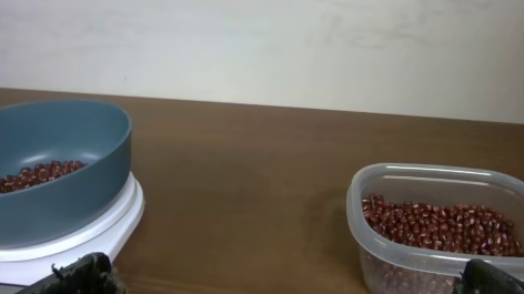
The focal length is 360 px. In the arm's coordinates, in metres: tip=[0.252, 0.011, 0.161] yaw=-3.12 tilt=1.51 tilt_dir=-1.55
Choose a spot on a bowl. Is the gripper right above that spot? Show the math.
Bowl: pixel (22, 135)
Going straight down, the gripper lands: below the image
Gap right in the image ≈ -0.271 m
Gap up in the image ≈ 0.253 m
Image right, in the arm's axes = (cos(yaw), sin(yaw)) = (cos(-3.12), sin(-3.12)) = (-1.000, -0.022)
Image up, in the arm's axes = (-sin(yaw), cos(yaw)) = (0.022, -1.000)
Move = gap right × image right + gap up × image up = -0.271 × (-1.000, -0.022) + 0.253 × (0.022, -1.000) = (0.277, -0.247) m
Target = tip + move = (0.252, 0.011) + (0.277, -0.247) = (0.529, -0.236) m
Length of the move = √(0.277² + (-0.247)²) = 0.371 m
Lined up (within 0.02 m)? 0.371 ≥ 0.02, so no
